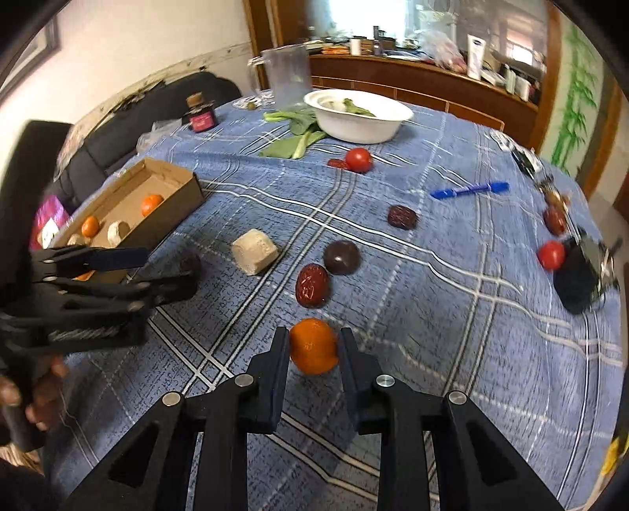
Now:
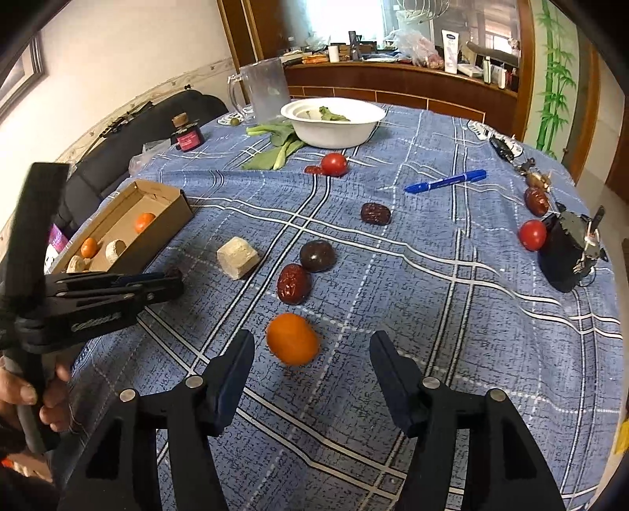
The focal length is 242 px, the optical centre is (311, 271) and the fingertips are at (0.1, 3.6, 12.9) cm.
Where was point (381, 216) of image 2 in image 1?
[408, 220]
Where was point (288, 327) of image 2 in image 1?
[310, 333]
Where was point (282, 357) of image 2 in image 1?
[301, 365]
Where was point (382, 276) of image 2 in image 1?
[408, 285]
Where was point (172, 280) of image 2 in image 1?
[186, 276]
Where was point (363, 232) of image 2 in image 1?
[388, 235]
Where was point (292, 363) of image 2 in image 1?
[312, 371]
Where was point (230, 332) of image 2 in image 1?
[242, 333]
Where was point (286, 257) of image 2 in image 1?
[307, 255]
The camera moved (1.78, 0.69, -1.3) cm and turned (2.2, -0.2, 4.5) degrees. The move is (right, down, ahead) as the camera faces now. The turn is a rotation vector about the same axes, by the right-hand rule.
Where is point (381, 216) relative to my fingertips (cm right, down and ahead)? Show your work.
Match in image 1: (408, 220)
Lens distortion: too large to triangulate
Depth ≈ 20.4 cm
Right of the camera ≈ 6.3 cm
Down from the camera ≈ -4.9 cm
Offset = (right, down, depth) - fingertips = (6.3, -4.9, 20.4) - (0.1, 3.6, 12.9) = (6.2, -8.5, 7.5) cm
Between the fingers? no
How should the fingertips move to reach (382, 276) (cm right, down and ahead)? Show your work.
Match in image 1: (408, 285)
Lens distortion: too large to triangulate
Depth ≈ 17.7 cm
Right of the camera ≈ 5.4 cm
Down from the camera ≈ 0.4 cm
Offset = (right, down, depth) - fingertips = (5.4, 0.4, 17.7) - (0.1, 3.6, 12.9) = (5.3, -3.2, 4.8) cm
Between the fingers? no
